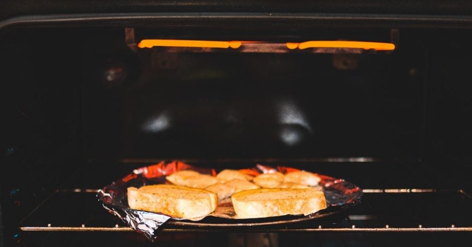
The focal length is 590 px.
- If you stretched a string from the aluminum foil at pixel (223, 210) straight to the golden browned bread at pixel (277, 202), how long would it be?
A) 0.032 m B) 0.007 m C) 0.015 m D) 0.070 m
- D)
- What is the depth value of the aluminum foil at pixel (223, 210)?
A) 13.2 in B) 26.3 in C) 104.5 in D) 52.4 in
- B)
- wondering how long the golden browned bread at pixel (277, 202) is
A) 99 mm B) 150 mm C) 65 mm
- A)
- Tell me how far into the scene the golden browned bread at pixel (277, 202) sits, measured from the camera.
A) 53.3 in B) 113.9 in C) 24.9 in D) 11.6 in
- C)
